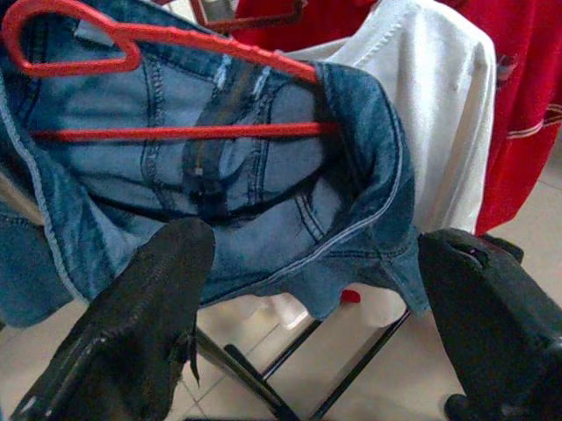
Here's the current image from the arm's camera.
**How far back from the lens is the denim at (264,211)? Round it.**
26 centimeters.

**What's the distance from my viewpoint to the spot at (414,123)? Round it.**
29 centimeters.

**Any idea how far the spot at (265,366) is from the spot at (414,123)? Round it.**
77 centimeters.

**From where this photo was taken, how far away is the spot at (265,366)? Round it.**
88 centimeters.

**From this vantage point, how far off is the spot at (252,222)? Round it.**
27 centimeters.

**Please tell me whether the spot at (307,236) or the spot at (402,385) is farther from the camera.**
The spot at (402,385).

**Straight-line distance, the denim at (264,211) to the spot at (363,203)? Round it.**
8 centimeters.

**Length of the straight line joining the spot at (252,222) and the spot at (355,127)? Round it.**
11 centimeters.

